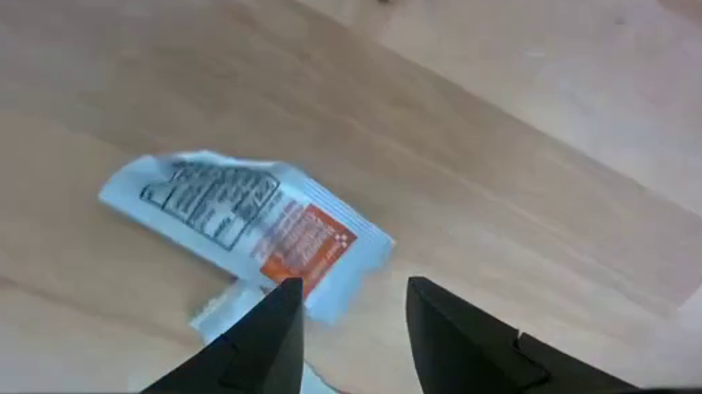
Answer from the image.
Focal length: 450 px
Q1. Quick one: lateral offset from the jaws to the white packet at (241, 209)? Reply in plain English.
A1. 3.0 centimetres to the left, roughly.

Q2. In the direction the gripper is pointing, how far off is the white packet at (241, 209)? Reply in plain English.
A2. The white packet at (241, 209) is 0.7 centimetres ahead.

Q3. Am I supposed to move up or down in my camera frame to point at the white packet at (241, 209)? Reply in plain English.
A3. Up, in its own frame.

